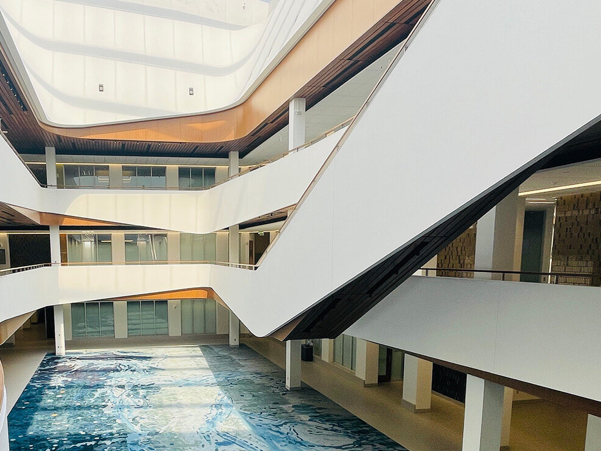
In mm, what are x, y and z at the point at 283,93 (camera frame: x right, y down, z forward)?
(-710, -3705, 13780)

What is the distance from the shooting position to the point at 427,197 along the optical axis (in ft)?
19.5

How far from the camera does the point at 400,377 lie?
52.3ft

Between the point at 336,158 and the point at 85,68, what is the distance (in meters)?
12.9

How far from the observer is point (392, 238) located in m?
6.38

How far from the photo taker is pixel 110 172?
62.7 ft

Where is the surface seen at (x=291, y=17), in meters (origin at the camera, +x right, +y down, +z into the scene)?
(-0.48, -5.47, 13.09)

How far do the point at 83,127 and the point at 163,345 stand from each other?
9.57 metres

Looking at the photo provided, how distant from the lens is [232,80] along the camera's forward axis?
18.5 meters

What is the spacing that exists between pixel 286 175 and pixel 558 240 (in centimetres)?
682

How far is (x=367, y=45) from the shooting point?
34.0 feet

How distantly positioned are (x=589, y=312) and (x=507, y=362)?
1296 millimetres

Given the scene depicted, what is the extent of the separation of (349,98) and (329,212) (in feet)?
26.2

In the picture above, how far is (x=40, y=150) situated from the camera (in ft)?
58.2

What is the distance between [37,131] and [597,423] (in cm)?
1695

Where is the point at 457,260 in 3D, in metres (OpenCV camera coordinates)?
(4.18, 1.12, 14.42)

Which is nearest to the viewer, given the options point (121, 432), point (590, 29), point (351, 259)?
point (590, 29)

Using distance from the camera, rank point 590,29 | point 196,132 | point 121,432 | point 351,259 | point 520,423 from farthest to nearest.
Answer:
1. point 196,132
2. point 520,423
3. point 121,432
4. point 351,259
5. point 590,29

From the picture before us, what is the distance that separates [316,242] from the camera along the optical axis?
7929 mm

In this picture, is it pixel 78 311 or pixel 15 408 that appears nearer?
pixel 15 408

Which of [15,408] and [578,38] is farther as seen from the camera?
[15,408]

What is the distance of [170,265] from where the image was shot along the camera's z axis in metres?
17.3

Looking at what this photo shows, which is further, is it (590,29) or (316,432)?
(316,432)
